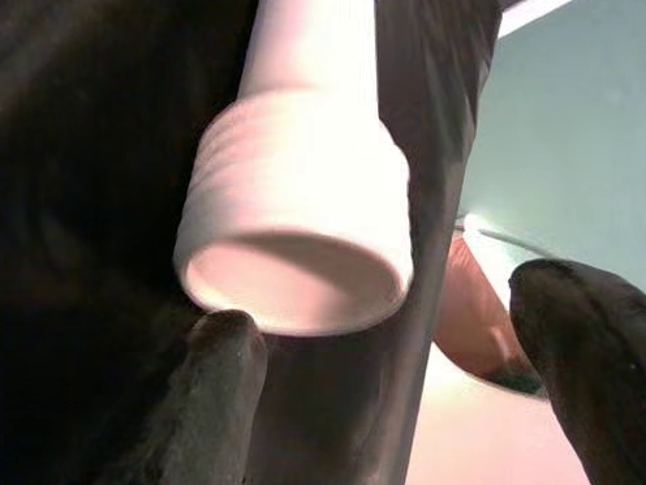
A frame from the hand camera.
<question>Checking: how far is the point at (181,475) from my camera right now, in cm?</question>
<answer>6.4 centimetres</answer>
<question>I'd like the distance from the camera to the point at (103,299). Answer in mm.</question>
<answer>108 millimetres</answer>
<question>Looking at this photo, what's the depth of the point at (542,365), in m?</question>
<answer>0.089 metres</answer>
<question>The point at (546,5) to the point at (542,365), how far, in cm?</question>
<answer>57.2 centimetres</answer>
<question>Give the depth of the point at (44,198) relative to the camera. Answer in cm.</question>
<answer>10.4 centimetres</answer>
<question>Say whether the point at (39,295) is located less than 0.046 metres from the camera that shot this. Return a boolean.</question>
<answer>false</answer>
